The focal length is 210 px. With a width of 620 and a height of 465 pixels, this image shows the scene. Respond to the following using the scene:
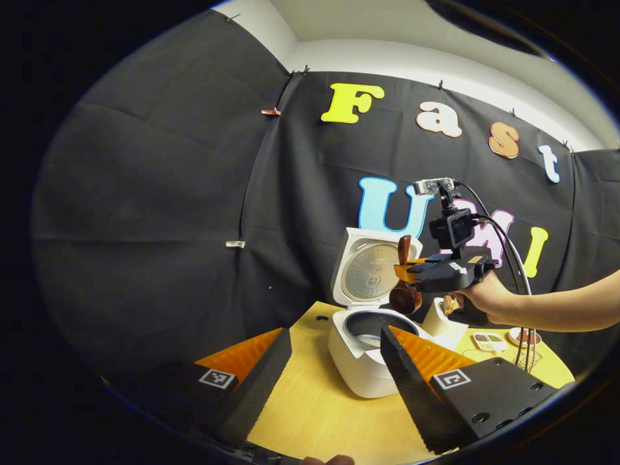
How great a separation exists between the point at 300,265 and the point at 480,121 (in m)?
1.28

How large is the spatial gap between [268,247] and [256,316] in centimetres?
42.4

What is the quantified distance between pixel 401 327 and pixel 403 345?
487mm

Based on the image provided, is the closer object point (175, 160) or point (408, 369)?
point (408, 369)

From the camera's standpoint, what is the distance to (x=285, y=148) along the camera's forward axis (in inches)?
36.17

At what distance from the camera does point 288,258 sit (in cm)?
95.1

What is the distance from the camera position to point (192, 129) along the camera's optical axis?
0.55 metres

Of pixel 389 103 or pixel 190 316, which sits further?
pixel 389 103

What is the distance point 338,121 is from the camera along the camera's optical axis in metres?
0.86

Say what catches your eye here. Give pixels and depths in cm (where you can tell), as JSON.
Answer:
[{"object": "small bowl", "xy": [523, 336]}, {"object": "white chopstick holder", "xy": [441, 321], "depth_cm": 48.8}, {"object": "white rice cooker", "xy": [359, 361], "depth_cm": 32.0}, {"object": "wooden table", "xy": [319, 413]}, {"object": "brown wooden spoon", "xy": [403, 299]}]

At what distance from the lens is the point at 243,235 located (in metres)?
0.93

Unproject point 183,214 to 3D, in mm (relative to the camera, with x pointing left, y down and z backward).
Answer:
(447, -74, -629)

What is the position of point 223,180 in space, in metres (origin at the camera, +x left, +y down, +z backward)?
(0.357, -0.240, -0.772)

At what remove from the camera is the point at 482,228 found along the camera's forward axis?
691 mm

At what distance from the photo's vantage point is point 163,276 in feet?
1.88

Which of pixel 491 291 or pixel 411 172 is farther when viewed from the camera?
pixel 411 172

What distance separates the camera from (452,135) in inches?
28.03

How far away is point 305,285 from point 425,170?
816 mm
